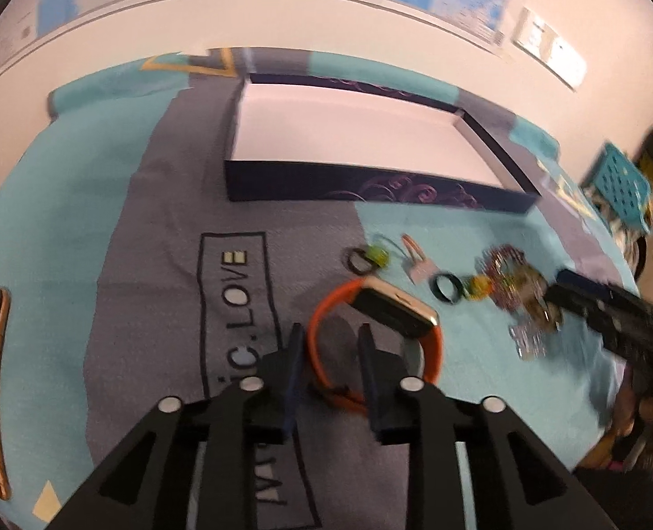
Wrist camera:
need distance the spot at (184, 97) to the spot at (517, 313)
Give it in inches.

15.7 in.

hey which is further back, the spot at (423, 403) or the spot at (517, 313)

The spot at (517, 313).

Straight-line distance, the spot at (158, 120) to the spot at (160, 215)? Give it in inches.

5.8 in.

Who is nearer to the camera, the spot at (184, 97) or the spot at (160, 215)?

The spot at (160, 215).

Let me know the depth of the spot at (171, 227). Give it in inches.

5.9 in.

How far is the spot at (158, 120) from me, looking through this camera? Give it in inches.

8.5 in.

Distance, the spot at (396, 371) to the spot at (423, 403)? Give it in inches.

0.8 in.

